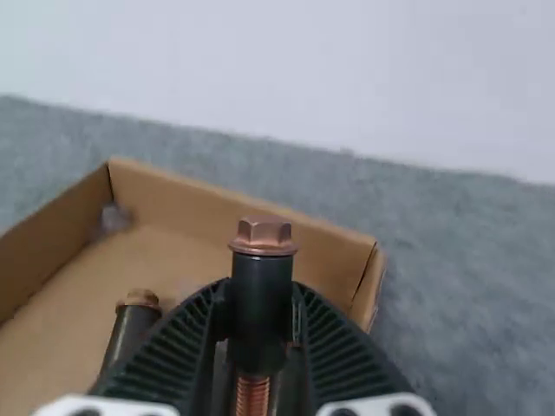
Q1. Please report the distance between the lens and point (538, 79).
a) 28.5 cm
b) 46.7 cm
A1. a

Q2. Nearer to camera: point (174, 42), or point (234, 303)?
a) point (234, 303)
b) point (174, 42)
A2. a

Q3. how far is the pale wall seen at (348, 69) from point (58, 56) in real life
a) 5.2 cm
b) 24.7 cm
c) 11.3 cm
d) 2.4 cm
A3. b

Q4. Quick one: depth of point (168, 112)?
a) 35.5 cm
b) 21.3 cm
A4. a

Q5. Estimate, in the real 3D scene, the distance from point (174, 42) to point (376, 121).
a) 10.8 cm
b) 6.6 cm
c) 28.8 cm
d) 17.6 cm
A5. d

